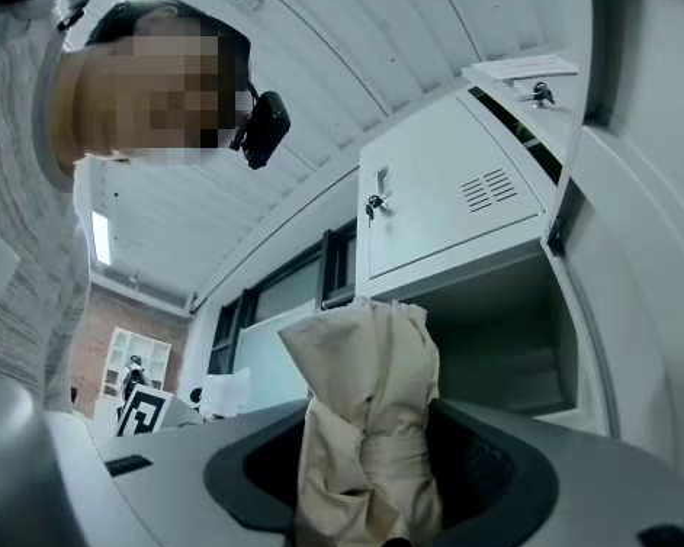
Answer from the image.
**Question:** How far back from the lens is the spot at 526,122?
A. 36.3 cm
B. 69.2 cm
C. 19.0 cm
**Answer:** C.

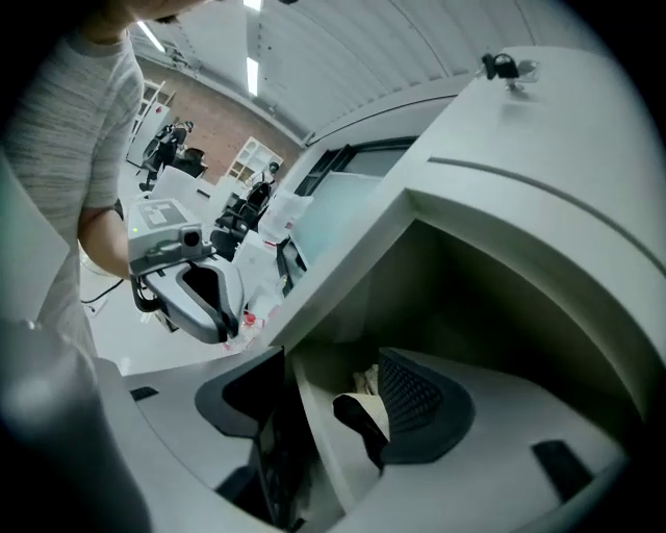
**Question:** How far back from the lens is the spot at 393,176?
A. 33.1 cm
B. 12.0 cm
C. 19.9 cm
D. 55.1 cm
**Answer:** B.

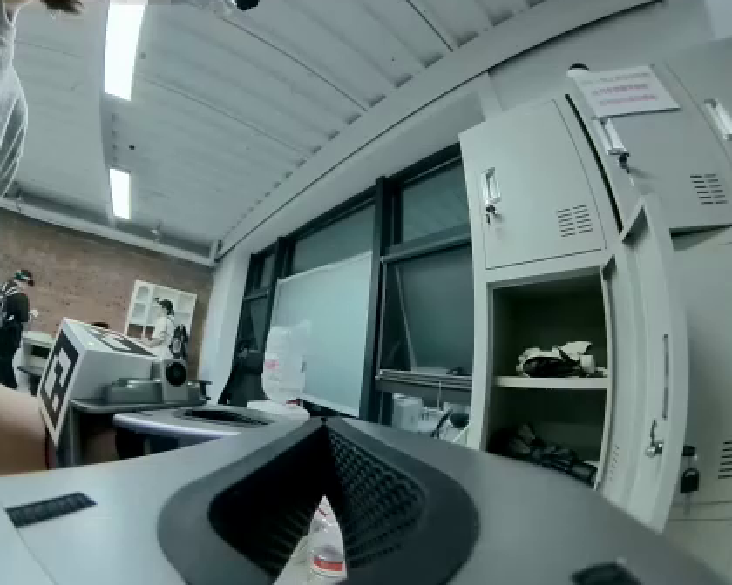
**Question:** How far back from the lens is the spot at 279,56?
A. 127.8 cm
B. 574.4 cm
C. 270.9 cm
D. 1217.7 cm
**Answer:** A.

